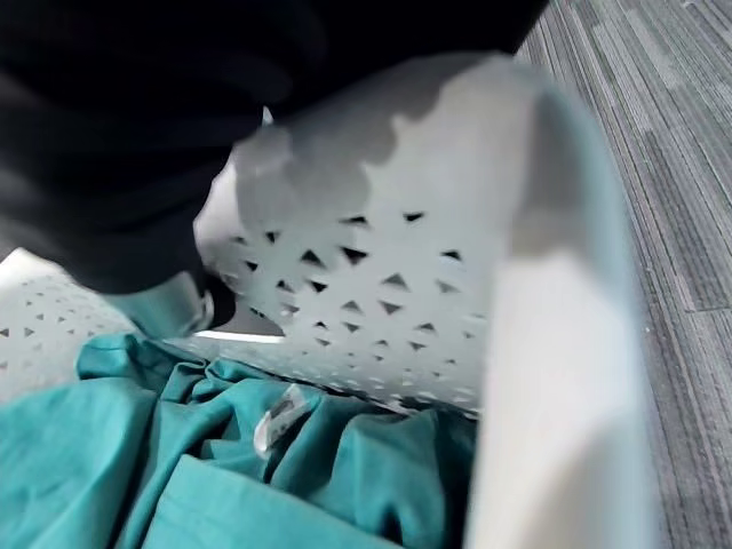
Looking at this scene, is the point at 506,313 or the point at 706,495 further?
the point at 706,495

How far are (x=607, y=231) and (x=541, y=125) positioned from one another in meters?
0.02

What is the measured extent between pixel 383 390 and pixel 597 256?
11.6cm

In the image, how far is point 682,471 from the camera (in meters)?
0.34

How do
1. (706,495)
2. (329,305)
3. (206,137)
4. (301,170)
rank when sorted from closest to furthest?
(206,137)
(301,170)
(329,305)
(706,495)

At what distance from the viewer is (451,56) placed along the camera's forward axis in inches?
2.51

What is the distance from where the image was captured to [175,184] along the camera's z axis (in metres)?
0.07

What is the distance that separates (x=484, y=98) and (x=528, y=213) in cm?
2.3

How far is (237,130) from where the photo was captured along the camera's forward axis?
0.214ft

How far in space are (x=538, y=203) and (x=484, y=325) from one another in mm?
49

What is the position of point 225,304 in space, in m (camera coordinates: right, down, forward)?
(-0.054, 0.004, 0.146)

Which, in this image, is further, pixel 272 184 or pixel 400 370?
pixel 400 370

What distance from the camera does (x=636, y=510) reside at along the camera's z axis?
5.6cm

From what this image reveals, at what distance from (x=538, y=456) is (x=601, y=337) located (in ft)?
0.08

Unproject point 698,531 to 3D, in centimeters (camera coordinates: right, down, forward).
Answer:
(29.9, 20.8, 30.9)

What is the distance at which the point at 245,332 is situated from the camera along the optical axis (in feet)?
0.54

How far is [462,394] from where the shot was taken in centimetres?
15.4

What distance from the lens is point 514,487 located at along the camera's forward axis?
0.209ft

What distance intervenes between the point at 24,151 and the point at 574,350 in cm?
9.2

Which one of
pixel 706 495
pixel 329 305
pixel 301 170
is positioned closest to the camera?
pixel 301 170

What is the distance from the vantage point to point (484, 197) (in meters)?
0.07

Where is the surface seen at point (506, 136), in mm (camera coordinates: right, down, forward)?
(27, -29, 65)
